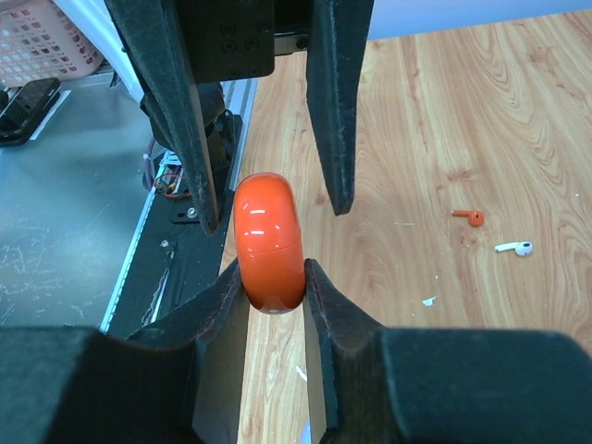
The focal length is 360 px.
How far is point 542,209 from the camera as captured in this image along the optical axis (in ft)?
1.262

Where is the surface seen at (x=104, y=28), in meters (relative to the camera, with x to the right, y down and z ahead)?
(-0.189, -0.192, 0.357)

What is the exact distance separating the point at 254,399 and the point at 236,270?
0.254 meters

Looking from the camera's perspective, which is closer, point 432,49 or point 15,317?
point 15,317

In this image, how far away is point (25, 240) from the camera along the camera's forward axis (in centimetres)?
50.2

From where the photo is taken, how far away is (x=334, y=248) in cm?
40.6

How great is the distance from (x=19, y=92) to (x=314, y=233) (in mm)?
690

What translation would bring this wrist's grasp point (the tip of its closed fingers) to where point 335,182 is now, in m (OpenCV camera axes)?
(0.022, -0.033, -0.019)

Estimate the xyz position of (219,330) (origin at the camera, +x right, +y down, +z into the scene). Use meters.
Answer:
(-0.016, 0.025, 0.080)

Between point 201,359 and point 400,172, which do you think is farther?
point 400,172

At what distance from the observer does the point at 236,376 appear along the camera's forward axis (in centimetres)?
10.5

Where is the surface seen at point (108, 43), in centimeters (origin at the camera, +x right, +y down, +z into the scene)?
(-18.8, -17.9, 36.2)

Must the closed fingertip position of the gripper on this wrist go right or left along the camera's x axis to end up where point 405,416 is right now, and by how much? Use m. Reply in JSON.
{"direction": "right", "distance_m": 0.016}

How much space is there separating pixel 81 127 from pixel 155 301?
1.353 feet

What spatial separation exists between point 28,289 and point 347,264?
1.313ft

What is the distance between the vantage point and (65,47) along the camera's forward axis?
2.244ft

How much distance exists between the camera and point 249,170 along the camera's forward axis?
19.75 inches

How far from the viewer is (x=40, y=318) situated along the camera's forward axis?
0.423 m

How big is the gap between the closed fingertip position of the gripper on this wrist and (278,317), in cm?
23.8

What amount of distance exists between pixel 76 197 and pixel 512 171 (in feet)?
1.949

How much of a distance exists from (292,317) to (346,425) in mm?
319

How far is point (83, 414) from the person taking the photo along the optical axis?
0.035 metres

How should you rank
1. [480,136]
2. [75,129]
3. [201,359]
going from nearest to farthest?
[201,359] → [480,136] → [75,129]

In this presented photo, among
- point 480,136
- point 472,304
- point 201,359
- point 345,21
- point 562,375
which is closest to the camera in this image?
point 562,375

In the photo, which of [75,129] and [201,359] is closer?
[201,359]

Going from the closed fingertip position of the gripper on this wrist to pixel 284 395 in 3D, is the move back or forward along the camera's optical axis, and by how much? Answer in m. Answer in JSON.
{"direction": "forward", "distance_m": 0.179}

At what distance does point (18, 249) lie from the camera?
495 millimetres
